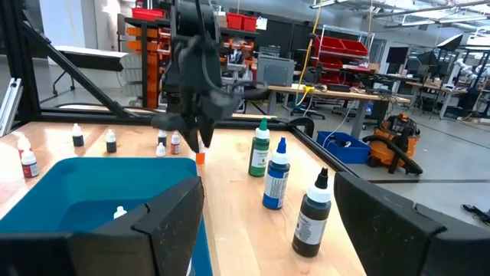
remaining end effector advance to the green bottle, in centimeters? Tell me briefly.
Roughly 35.3 cm ahead of the tips.
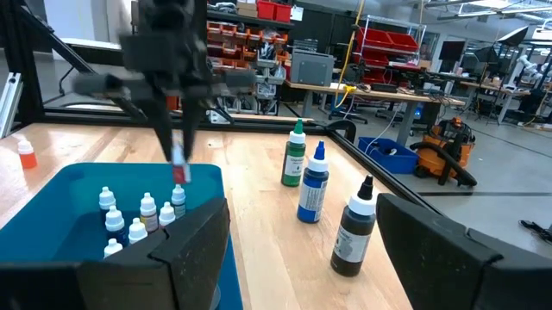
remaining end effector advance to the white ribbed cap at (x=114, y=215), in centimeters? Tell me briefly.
Roughly 16.7 cm ahead of the tips.
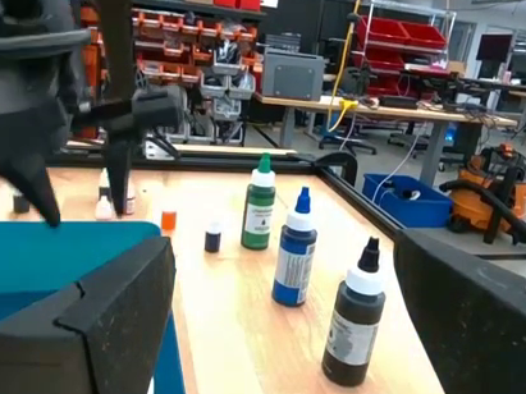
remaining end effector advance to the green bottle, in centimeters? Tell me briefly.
Roughly 34.8 cm ahead of the tips.
